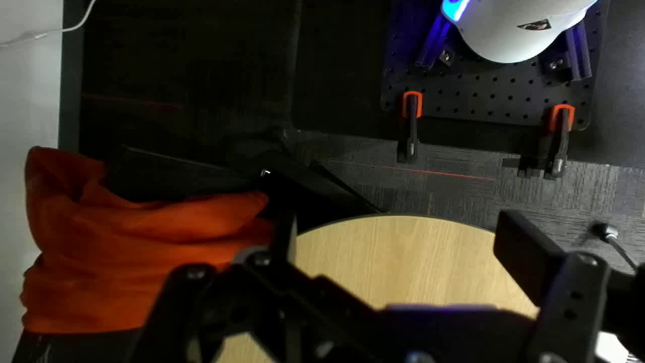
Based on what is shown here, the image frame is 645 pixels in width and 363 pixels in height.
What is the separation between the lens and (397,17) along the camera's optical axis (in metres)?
0.584

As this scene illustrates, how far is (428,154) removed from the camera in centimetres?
137.5

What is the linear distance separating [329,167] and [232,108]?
472mm

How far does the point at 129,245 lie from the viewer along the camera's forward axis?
544 millimetres

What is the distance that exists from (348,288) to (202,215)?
298 millimetres

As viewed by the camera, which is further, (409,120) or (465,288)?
(465,288)

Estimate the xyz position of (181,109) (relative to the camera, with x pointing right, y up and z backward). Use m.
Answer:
(-0.602, 0.307, -1.542)

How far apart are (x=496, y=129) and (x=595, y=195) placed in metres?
1.009

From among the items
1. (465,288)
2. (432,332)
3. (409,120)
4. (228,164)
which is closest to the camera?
(432,332)

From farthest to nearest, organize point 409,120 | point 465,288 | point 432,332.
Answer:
point 465,288, point 409,120, point 432,332

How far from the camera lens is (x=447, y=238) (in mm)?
662

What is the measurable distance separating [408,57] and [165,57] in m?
1.278

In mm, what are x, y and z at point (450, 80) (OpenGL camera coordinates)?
(193, 158, -573)

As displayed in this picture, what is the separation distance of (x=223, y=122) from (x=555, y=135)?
1254 mm

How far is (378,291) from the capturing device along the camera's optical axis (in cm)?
68.7

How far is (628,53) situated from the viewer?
1.758 feet

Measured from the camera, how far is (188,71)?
1.524 m

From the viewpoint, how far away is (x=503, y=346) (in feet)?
0.274

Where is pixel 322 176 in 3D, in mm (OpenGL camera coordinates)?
(-7, 14, -826)

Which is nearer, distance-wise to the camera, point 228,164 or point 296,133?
point 228,164

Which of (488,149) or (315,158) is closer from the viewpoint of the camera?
(488,149)

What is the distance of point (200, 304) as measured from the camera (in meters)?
0.095

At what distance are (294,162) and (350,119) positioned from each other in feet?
0.753
